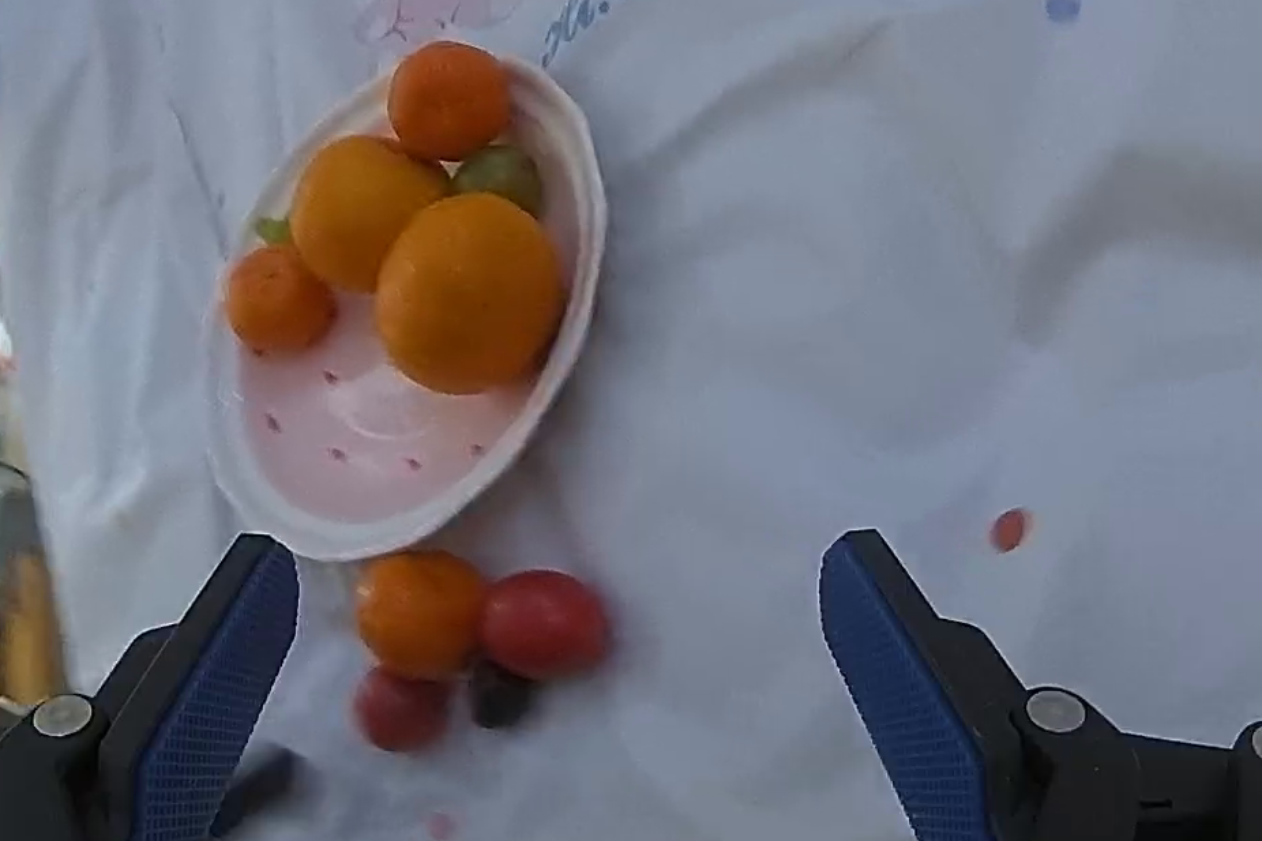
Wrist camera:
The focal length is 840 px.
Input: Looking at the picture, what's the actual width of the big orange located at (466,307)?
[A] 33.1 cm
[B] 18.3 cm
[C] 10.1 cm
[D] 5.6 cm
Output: D
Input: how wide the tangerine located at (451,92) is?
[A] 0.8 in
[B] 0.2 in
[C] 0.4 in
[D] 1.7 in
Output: D
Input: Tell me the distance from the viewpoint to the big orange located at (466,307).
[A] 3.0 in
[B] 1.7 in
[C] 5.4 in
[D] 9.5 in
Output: D
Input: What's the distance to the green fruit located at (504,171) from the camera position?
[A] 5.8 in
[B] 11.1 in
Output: B
